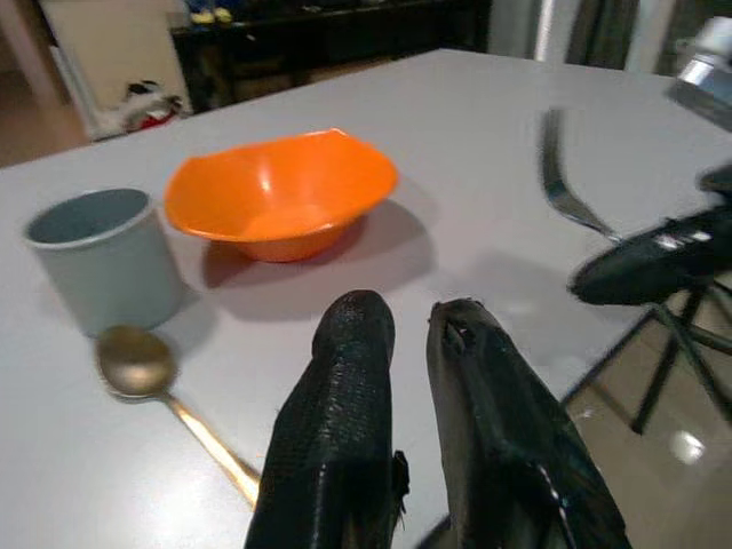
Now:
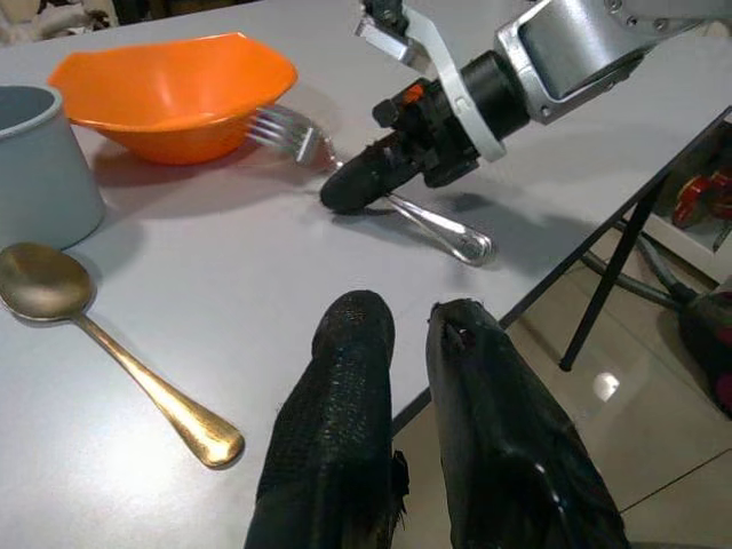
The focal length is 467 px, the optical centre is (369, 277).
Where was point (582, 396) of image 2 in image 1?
[658, 459]
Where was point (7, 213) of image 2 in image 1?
[106, 300]
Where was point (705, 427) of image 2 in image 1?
out of view
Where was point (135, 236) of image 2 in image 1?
[209, 315]
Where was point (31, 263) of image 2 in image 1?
[124, 344]
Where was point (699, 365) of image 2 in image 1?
out of view
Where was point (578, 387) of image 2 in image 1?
[653, 449]
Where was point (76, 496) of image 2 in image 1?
out of view
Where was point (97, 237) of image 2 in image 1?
[177, 316]
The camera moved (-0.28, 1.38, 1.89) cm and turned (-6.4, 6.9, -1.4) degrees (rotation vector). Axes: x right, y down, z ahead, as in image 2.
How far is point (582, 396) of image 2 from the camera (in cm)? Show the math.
Match in image 1: (658, 459)
Lens distortion: small
Corrected for the turn = (658, 459) rotated by (6.4, -6.9, 1.4) degrees = (573, 398)
Shift in x = 573 - 582 = -9 px, too small to triangulate
Depth ≈ 94.0 cm
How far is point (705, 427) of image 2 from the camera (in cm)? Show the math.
Match in image 1: out of view, so can't triangulate
Depth ≈ 90.3 cm
